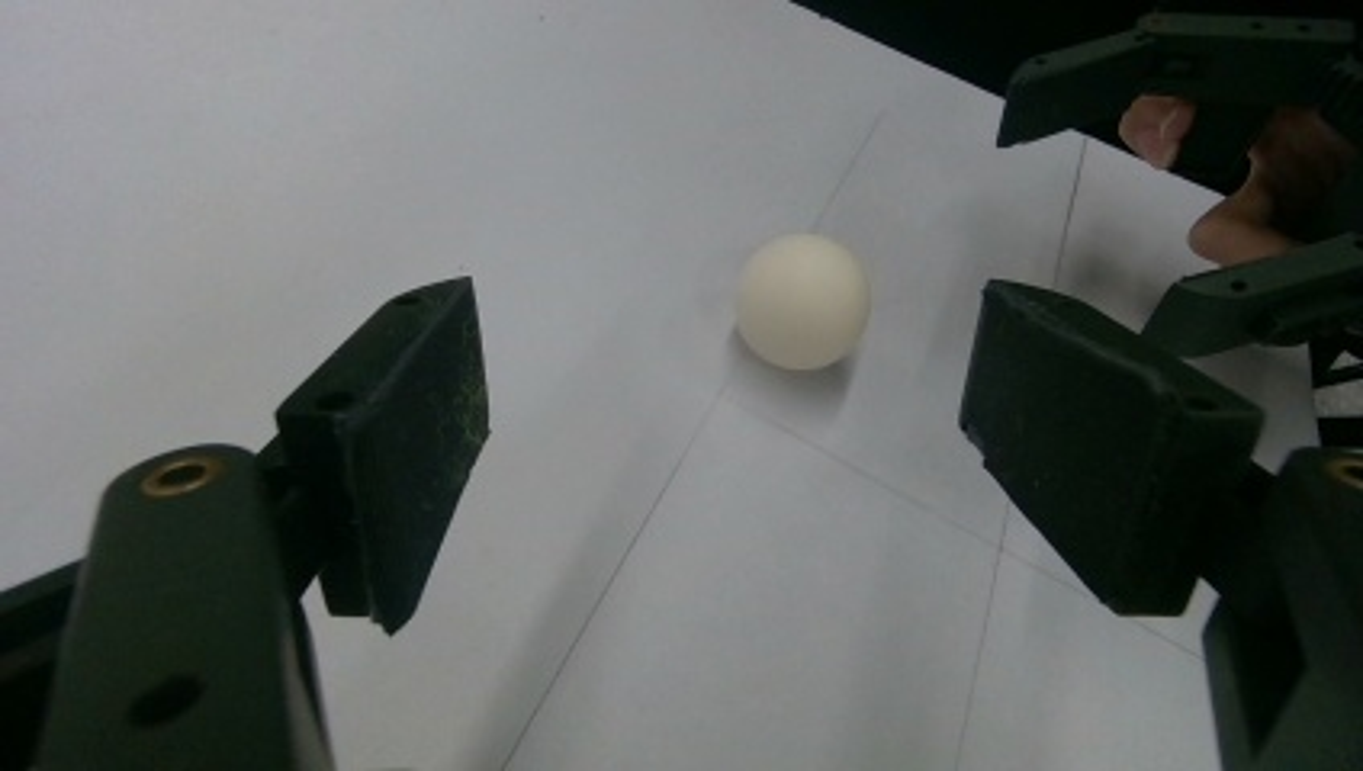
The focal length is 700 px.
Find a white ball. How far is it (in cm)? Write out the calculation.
Pixel: (802, 287)
Opposite edges: (737, 301), (869, 301)
Apparent size = 869 − 737 = 132 px
Actual size ≈ 3.7 cm
Distance = focal length × actual size ÷ apparent size = 700 × 3.7 ÷ 132 = 19.6 cm
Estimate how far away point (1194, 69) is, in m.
0.20
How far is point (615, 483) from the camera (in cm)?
18.4
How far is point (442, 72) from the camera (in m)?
0.27
